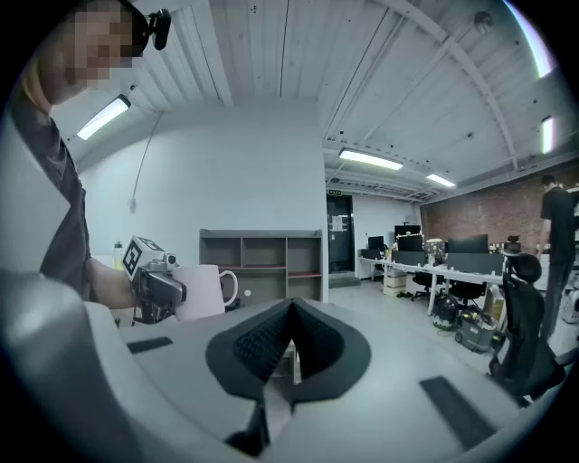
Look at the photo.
What's the camera depth reading for the point at <233, 109>, in inches? Reply in plain English.
Around 45.5 inches.
Depth to the point at <314, 297>, please. (in inches) Reply in plain English.
Depth: 41.3 inches.
Tell me how much more distant the point at <345, 267> is than the point at <226, 259>. (in inches) Reply in plain English.
The gap is 119.7 inches.
